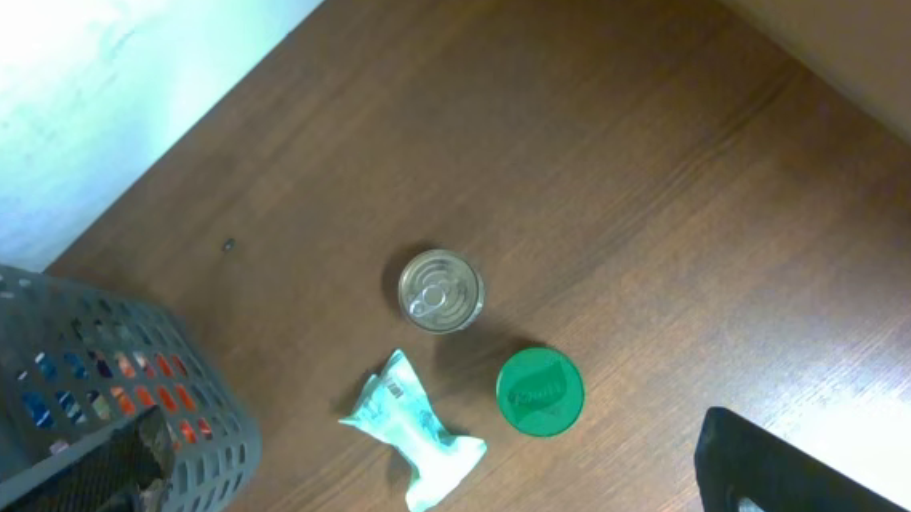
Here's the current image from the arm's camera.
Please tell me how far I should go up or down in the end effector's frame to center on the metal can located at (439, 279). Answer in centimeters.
In the gripper frame, the vertical correction needed to align with the metal can located at (439, 279) is 15.5cm down.
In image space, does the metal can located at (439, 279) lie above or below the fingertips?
In the shot, the metal can located at (439, 279) is above the fingertips.
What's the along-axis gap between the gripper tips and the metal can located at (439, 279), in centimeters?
Looks like 34.5cm.
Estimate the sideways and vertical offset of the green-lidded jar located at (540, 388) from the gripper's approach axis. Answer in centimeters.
Move the gripper 7.5cm to the right and 18.8cm down.
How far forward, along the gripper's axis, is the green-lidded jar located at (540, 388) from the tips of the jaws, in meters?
0.237m in the pointing direction.
